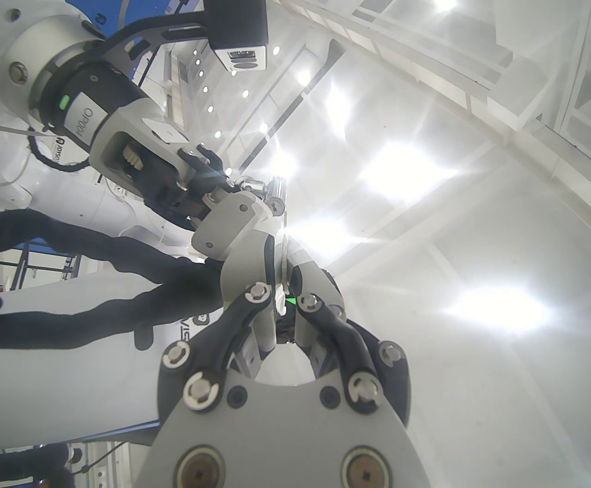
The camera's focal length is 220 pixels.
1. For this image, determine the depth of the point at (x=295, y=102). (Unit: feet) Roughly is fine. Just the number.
17
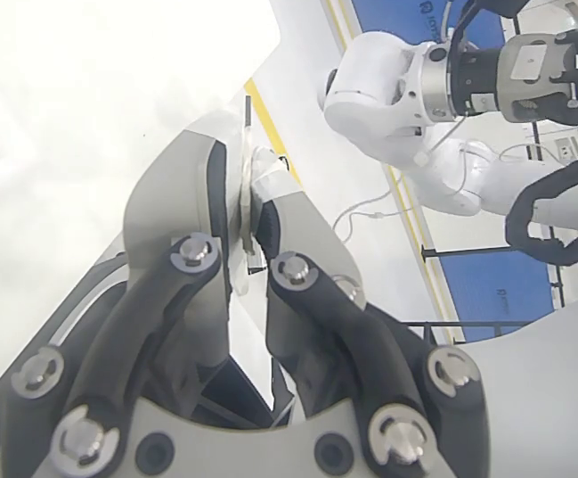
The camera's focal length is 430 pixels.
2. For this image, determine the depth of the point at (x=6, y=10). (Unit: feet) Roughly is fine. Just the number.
1
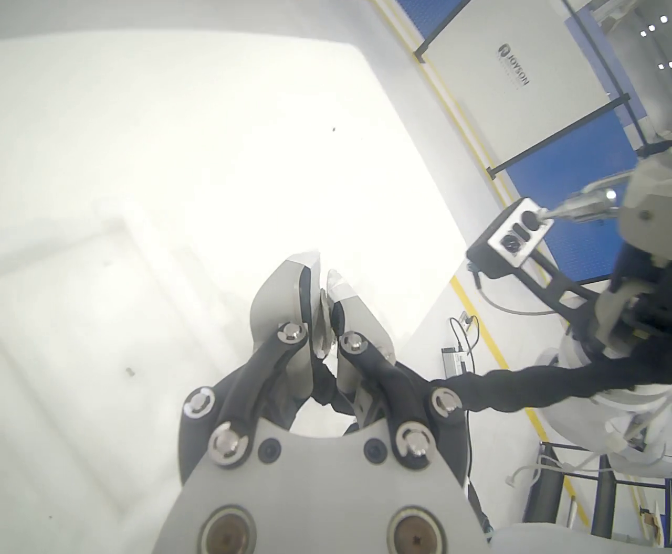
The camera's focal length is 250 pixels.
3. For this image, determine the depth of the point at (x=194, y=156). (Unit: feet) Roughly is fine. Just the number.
1
